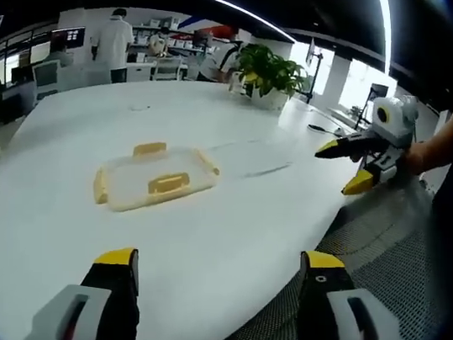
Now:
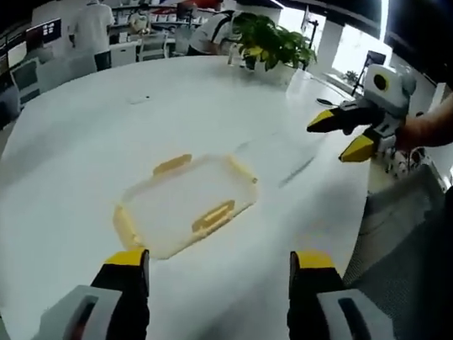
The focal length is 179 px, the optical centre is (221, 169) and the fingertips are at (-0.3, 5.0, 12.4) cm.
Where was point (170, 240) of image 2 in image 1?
[129, 198]
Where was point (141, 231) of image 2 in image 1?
[110, 189]
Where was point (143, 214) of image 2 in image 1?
[116, 179]
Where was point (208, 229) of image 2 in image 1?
[164, 194]
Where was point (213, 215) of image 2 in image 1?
[167, 181]
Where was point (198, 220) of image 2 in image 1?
[152, 182]
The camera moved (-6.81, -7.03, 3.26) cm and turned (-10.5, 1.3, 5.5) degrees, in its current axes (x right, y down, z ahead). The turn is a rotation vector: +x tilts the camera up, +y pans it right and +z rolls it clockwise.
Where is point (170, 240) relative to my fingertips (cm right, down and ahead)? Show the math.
Match in image 1: (129, 198)
Lens distortion: large, but it mostly cancels out here
Corrected for the turn = (129, 198) rotated by (10.5, -1.3, -5.5) degrees = (127, 174)
Shift in y = 174 - 240 = -66 px
Pixels from centre = 174 - 169 = 5 px
Depth = (focal length * move down - pixels from centre * move ahead) / shift = (179 * (-7.03) - 5 * 3.26) / (-66) = (-1258.37 - 16.3) / (-66) = -1274.67 / (-66) = 19.3 cm
Right of the camera: about -6.0 cm
Down from the camera: about 8.4 cm
Offset = (right, down, depth) - fingertips = (-6.0, 8.4, 19.3) - (-0.3, 5.0, 12.4) = (-5.7, 3.4, 6.9) cm
Between the fingers? no
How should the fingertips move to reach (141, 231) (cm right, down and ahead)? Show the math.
Match in image 1: (110, 189)
Lens distortion: large, but it mostly cancels out here
Corrected for the turn = (110, 189) rotated by (10.5, -1.3, -5.5) degrees = (106, 167)
Shift in y = 167 - 231 = -64 px
Pixels from centre = 167 - 169 = -2 px
Depth = (focal length * move down - pixels from centre * move ahead) / shift = (179 * (-7.03) - (-2) * 3.26) / (-64) = (-1258.37 - (-6.52)) / (-64) = -1251.85 / (-64) = 19.6 cm
Right of the camera: about -9.9 cm
Down from the camera: about 7.6 cm
Offset = (right, down, depth) - fingertips = (-9.9, 7.6, 19.6) - (-0.3, 5.0, 12.4) = (-9.6, 2.6, 7.2) cm
Between the fingers? no
